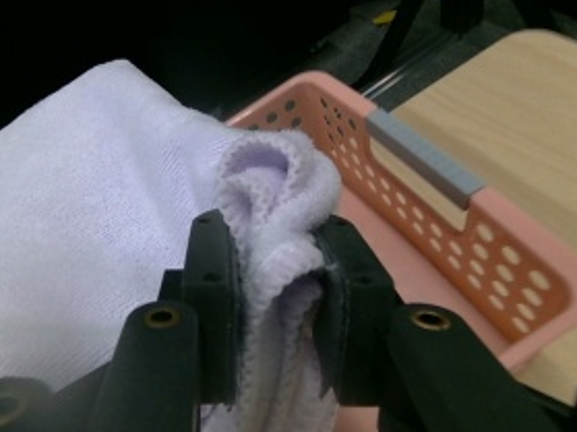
[request] camera to point column 311, row 189 distance pls
[reply] 10.1cm
[request] I need to know if point column 427, row 275 is closer than 50cm to the camera.
[reply] yes
[request] Check whether the distance from the camera to point column 557, row 77 exceeds 20cm.
[reply] yes
[request] Let me know the depth of point column 501, row 153.
[reply] 32.8cm
[request] how far between point column 427, row 275 and point column 311, row 189
[reply] 21.0cm
[request] Is point column 385, row 15 located more distant from the camera compared to point column 480, row 209?
[reply] yes
[request] Determine the distance from point column 480, row 209 to point column 501, row 153.
[reply] 12.9cm
